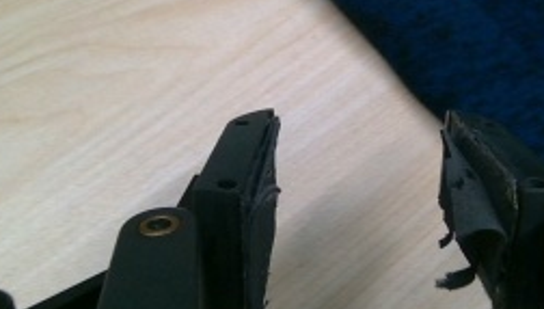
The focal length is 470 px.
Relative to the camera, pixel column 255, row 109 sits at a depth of 5.6 in.
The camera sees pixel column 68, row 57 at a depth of 5.9 in.
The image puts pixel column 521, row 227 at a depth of 2.7 in.
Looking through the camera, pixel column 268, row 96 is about 5.6 in away.
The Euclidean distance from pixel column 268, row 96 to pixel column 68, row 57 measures 2.5 in.
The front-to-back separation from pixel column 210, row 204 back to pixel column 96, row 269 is 2.0 in.
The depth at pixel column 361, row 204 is 5.0 in.
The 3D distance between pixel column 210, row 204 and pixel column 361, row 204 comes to 2.6 in.
